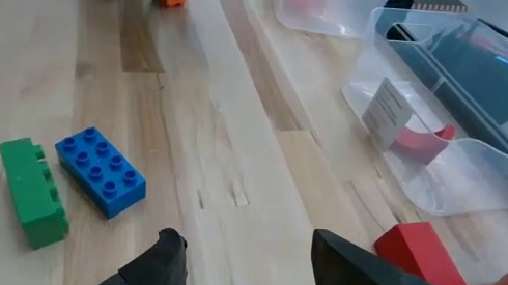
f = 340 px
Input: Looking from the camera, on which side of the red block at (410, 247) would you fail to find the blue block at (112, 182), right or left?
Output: right
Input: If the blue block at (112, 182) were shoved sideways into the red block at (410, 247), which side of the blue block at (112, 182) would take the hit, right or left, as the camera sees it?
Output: right
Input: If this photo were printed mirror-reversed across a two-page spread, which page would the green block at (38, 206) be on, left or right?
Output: right
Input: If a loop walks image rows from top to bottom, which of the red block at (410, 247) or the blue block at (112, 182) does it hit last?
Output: the red block
